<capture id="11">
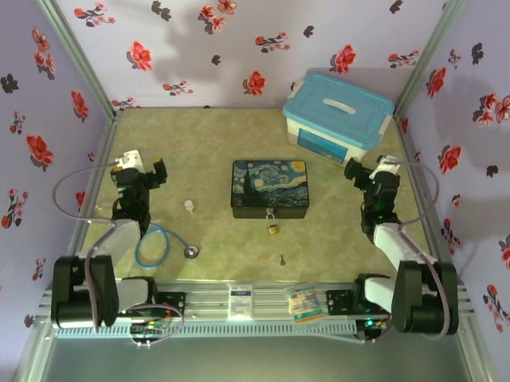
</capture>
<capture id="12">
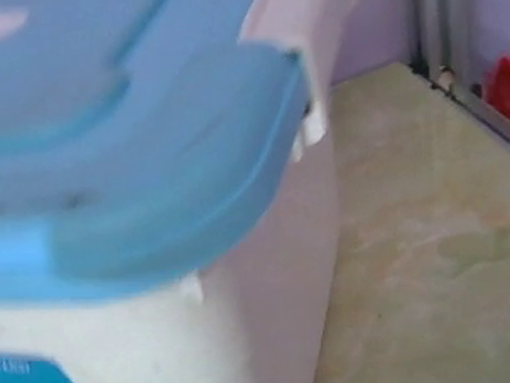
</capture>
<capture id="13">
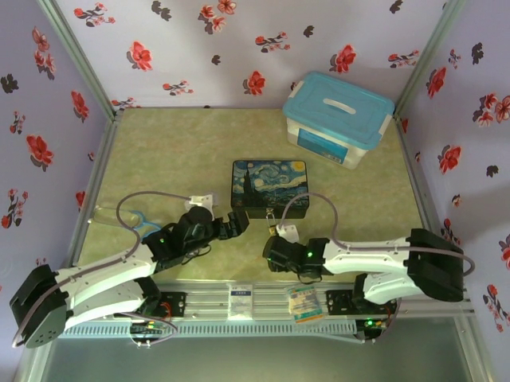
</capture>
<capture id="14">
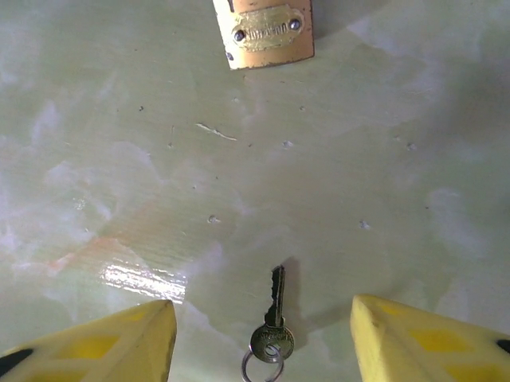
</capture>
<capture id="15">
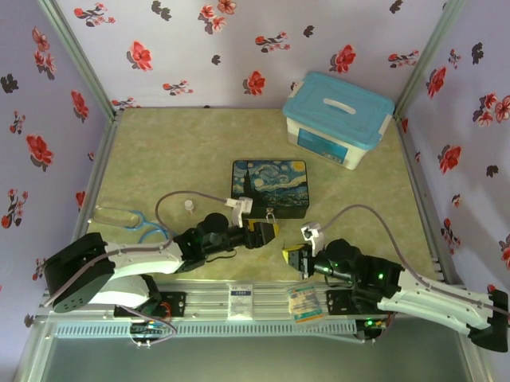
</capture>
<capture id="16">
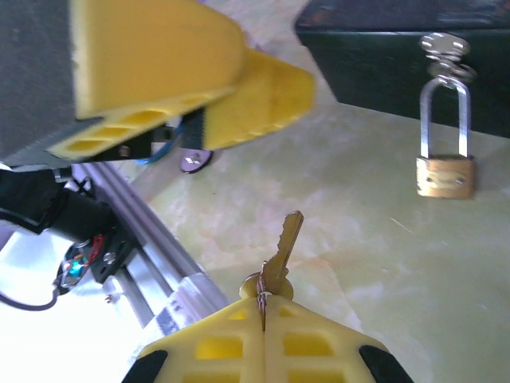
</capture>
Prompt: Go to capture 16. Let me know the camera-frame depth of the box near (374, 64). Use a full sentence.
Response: Along the camera's viewing axis, the box near (374, 64) is 21 cm out.

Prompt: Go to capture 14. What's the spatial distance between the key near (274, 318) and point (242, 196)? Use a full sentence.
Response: The distance of the key near (274, 318) from point (242, 196) is about 4 cm.

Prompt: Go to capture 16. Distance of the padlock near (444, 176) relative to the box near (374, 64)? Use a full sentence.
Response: The straight-line distance between the box near (374, 64) and the padlock near (444, 176) is 9 cm.

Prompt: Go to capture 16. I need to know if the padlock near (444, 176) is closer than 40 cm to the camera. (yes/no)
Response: Yes.

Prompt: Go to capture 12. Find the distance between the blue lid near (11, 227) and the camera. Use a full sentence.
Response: Judging by eye, the blue lid near (11, 227) is 13 cm from the camera.

